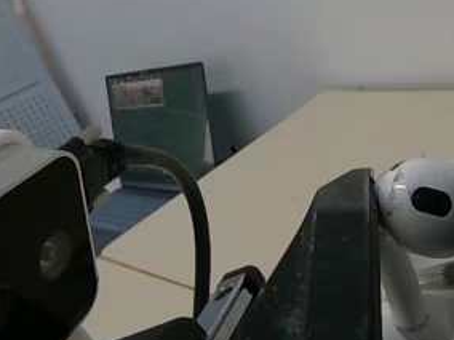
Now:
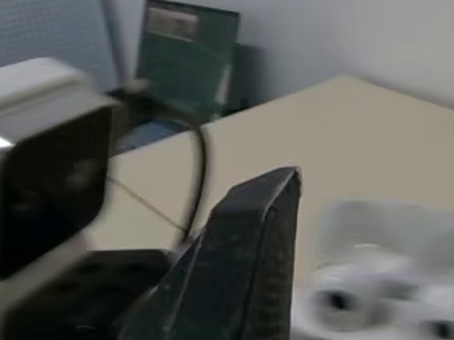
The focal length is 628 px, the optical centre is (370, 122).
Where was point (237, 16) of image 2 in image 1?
[200, 66]
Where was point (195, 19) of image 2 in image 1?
[160, 82]
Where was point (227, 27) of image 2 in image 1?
[194, 80]
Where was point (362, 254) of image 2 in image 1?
moved
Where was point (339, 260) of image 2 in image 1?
moved
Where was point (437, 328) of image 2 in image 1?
moved
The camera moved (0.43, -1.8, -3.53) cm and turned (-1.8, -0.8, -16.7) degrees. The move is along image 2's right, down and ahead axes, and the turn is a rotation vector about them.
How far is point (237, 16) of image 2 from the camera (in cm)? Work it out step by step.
Same point in image 1: (200, 66)
Lens distortion: small
With the camera's turn undone = (200, 66) rotated by (1.8, 0.8, 16.7) degrees = (235, 1)
Disparity in y = 1 - 16 = -15 px
Pixels from centre = 1 - 122 = -121 px
Depth = (focal length * move down - pixels from centre * move ahead) / disparity = (628 * (-1.8) - (-121) * (-3.53)) / (-15) = (-1130.4 - 427.13) / (-15) = -1557.53 / (-15) = 103.8 cm
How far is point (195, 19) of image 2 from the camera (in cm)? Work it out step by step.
Same point in image 1: (160, 82)
Lens distortion: small
With the camera's turn undone = (160, 82) rotated by (1.8, 0.8, 16.7) degrees = (192, 5)
Disparity in y = 5 - 19 = -14 px
Pixels from centre = 5 - 122 = -117 px
Depth = (focal length * move down - pixels from centre * move ahead) / disparity = (628 * (-1.8) - (-117) * (-3.53)) / (-14) = (-1130.4 - 413.01) / (-14) = -1543.41 / (-14) = 110.2 cm
